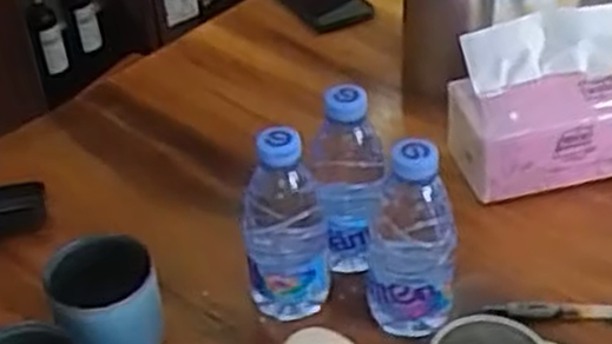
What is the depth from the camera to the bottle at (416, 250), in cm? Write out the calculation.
Opposite edges: (415, 137), (408, 338)
Real size across the view ≈ 15.2 cm
Size in pixels = √((415 - 408)² + (338 - 137)²) = 201 px
Focal length ≈ 930 px
Distance from the camera = focal length · real size / size in pixels = 930 · 15.2 / 201 = 70.3 cm
